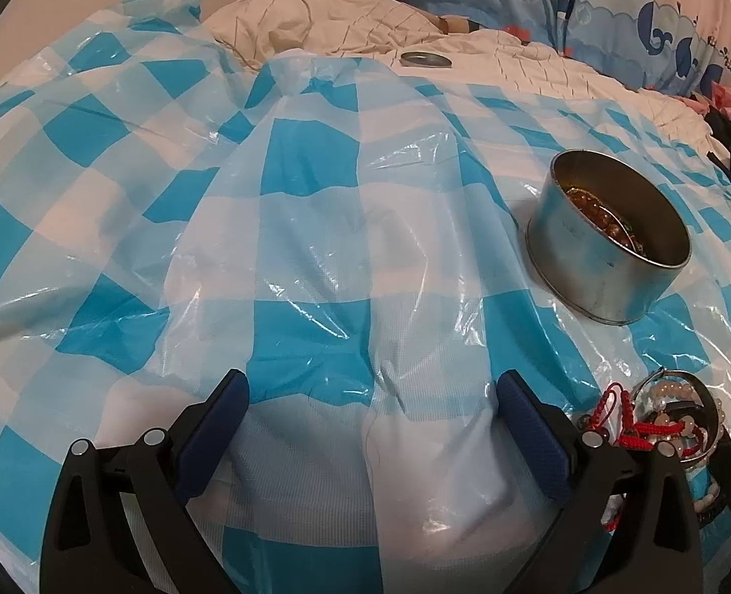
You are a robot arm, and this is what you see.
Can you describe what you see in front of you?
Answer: I see a shiny blue and white checked plastic sheet spread over a surface, with an open round metal tin on the right and a pile of bracelets and beads near my right finger. Further back there is a cream cloth with a flat round metal object on it, and a blue patterned fabric behind that. My two gripper fingers are at the bottom of the view, with nothing held between them.
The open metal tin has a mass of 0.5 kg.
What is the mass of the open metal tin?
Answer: 0.5 kg
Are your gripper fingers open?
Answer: Yes, they are apart.
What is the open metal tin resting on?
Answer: The open metal tin is on the checked plastic sheet.
What's the distance from my viewpoint to the round metal tin near (610, 249) (mm)? Number only.
Answer: 101
